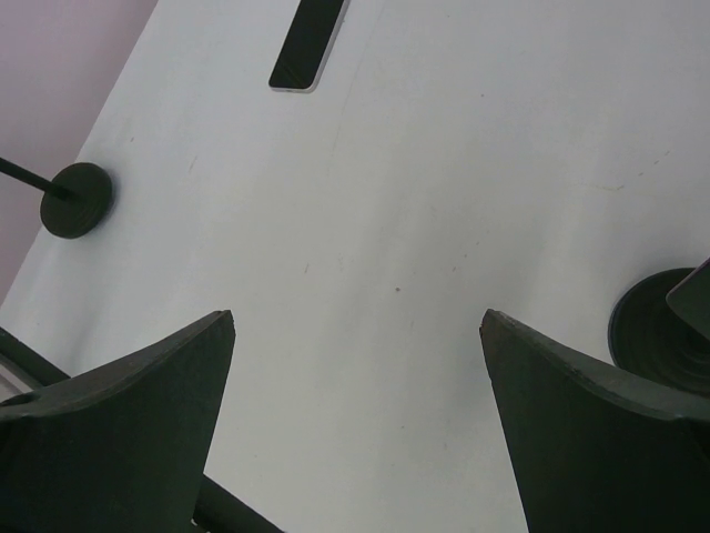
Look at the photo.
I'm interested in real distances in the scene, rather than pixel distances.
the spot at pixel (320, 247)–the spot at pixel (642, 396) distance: 40 cm.
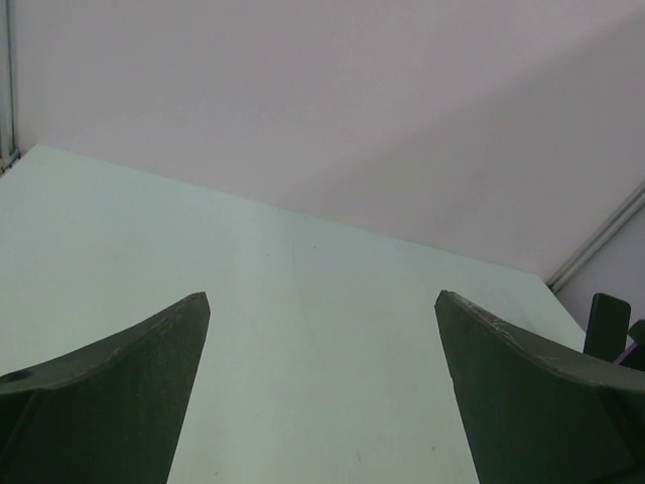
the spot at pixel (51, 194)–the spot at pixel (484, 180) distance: 75 cm.
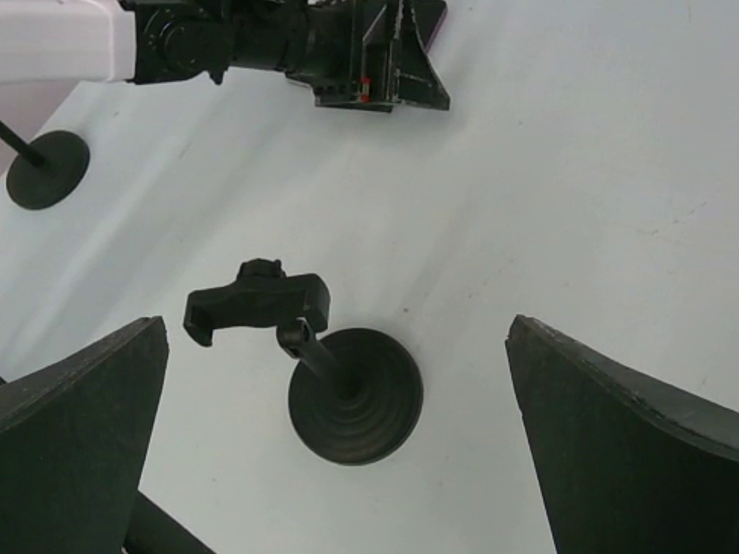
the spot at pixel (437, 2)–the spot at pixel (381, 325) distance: 38 cm.
